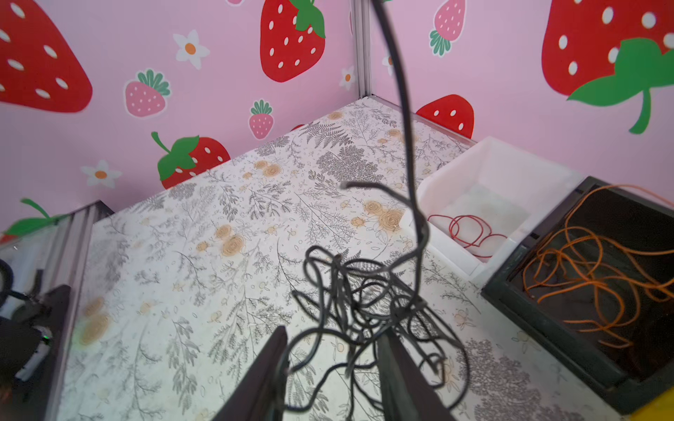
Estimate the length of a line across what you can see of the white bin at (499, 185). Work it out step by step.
Physical size ≈ 12.4 cm
Edges: (452, 161), (528, 234)
Size in the image = √((528 - 452)² + (234 - 161)²) = 105 px
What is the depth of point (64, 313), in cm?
34.9
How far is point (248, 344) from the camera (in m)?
0.287
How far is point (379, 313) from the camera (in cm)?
28.6
